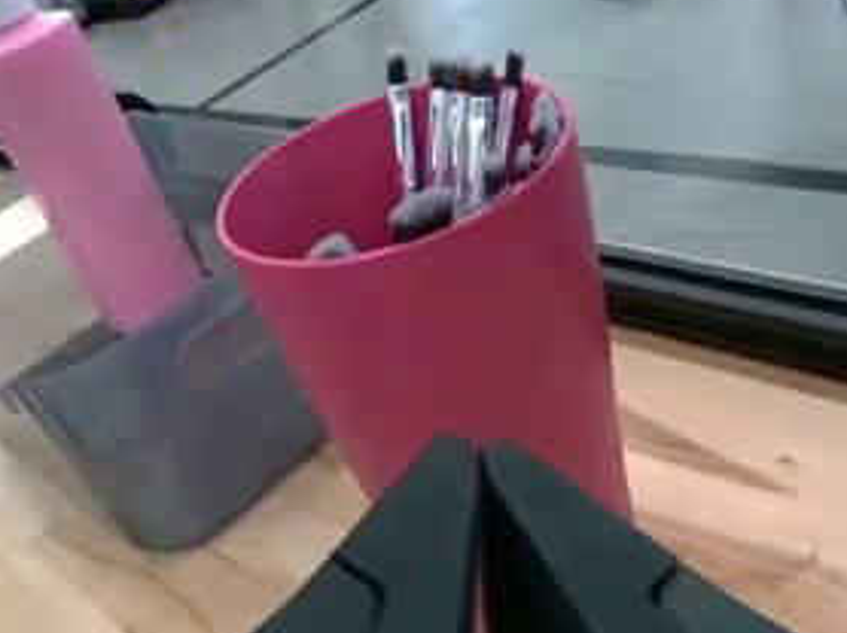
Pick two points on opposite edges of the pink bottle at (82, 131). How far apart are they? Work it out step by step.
Actual size ~ 4.7 cm
Opposite edges: (17, 166), (122, 111)
Size in the image = sqrt((122 - 17)**2 + (166 - 111)**2) = 119 px
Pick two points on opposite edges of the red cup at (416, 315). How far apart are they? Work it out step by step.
Actual size ~ 6.8 cm
Opposite edges: (275, 333), (605, 292)
Size in the image = sqrt((605 - 275)**2 + (333 - 292)**2) = 333 px
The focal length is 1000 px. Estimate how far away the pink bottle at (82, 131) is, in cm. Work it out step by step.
Distance from the camera = focal length * actual size / size in the image = 1000 * 4.7 / 119 = 39.5 cm
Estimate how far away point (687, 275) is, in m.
0.337
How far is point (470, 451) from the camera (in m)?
0.100
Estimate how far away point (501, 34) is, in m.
3.028
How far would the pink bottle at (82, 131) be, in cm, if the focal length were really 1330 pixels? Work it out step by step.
Distance from the camera = focal length * actual size / size in the image = 1330 * 4.7 / 119 = 52.5 cm
